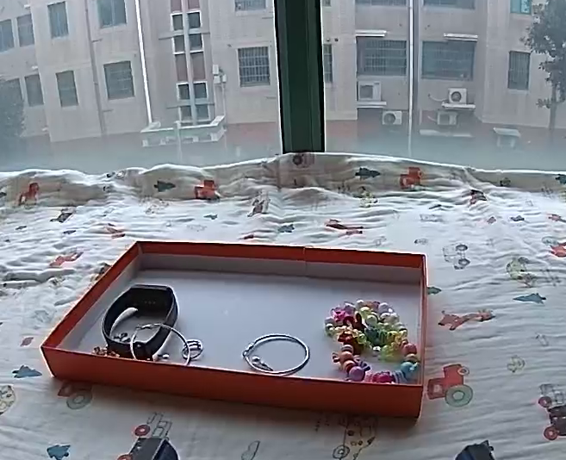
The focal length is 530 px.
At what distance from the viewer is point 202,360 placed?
41.0 centimetres

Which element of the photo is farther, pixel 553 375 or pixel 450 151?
pixel 450 151

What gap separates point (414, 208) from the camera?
2.120ft

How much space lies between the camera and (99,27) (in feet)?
2.277

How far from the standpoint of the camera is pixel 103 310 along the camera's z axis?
1.590ft

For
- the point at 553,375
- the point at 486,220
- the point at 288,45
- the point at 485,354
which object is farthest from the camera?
the point at 288,45

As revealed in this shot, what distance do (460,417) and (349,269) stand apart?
20.5 cm

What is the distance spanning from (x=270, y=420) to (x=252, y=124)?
1.585ft

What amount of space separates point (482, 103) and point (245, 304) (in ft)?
1.484

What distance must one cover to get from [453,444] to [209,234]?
391 mm

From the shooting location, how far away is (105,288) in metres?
0.493

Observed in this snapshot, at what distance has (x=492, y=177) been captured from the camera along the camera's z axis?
693mm

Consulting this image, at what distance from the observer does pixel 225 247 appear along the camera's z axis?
0.535 m

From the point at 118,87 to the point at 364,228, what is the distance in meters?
0.414

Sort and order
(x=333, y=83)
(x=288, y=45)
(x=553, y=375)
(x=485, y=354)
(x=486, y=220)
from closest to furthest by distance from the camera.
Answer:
(x=553, y=375), (x=485, y=354), (x=486, y=220), (x=288, y=45), (x=333, y=83)

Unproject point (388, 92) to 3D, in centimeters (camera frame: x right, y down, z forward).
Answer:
(14.2, -19.1, 70.1)

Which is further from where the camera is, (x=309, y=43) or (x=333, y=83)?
(x=333, y=83)

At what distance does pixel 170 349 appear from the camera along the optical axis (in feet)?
1.402

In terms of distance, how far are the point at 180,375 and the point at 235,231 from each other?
277 mm

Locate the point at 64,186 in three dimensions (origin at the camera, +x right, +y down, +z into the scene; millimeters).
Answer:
(-321, -71, 733)

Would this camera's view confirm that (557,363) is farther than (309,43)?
No

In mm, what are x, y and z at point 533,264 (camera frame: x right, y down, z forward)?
(260, 30, 507)

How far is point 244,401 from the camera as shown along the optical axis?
0.362m
